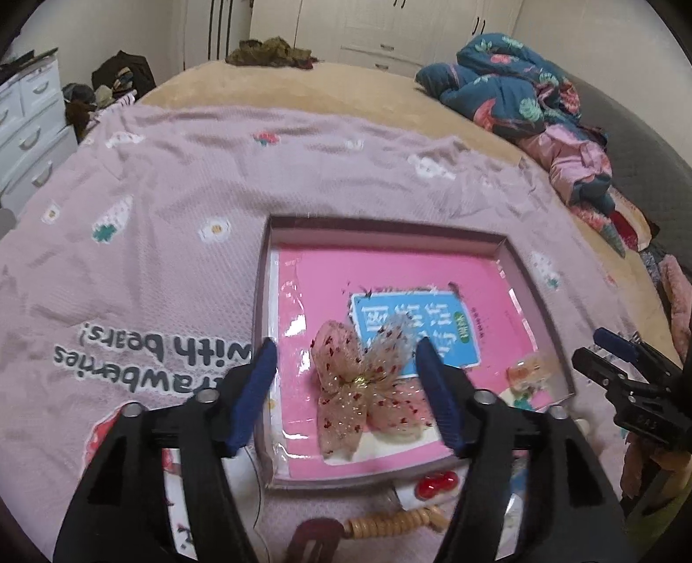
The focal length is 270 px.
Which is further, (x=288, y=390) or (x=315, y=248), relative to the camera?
(x=315, y=248)

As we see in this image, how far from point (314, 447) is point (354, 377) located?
0.201 ft

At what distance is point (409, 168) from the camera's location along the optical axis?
410mm

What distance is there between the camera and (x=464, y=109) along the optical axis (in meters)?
0.866

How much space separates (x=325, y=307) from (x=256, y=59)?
3.944ft

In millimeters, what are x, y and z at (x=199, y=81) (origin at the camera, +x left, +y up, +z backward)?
(509, 688, -645)

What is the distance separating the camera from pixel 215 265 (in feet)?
0.781

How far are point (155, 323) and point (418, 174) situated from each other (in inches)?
16.23

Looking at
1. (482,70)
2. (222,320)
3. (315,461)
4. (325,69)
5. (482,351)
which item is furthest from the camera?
(325,69)

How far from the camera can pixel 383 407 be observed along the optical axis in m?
0.177

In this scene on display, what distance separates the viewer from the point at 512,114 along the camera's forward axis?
0.747 metres

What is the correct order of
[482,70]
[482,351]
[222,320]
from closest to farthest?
[222,320], [482,351], [482,70]

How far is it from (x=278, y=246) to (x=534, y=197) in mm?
583

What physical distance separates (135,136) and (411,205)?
516 millimetres

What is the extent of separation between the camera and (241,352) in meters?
0.198

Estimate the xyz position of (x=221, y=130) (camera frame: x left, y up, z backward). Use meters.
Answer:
(0.215, 0.259, -0.380)

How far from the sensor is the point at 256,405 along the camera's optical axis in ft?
0.288

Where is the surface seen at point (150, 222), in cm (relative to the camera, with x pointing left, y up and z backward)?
(21.9, 6.5, -24.1)

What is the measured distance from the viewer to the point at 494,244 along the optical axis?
32.5 centimetres

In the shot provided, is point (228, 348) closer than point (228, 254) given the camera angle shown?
Yes

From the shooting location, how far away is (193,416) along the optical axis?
6.5cm

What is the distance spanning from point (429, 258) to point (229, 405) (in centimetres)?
27.8

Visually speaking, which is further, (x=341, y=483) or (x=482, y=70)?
(x=482, y=70)
